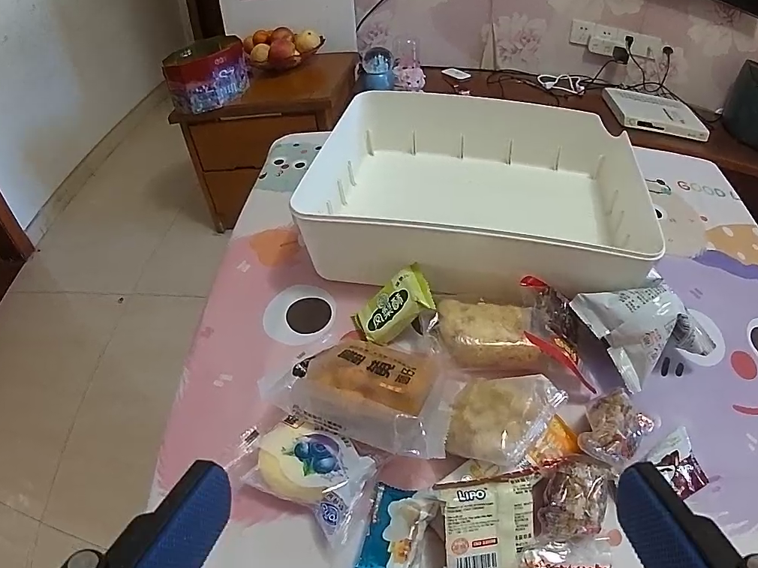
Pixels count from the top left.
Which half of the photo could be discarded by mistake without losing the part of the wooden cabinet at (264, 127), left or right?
right
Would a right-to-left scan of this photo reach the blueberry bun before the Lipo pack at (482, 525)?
no
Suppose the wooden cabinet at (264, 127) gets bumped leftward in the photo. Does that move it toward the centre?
no
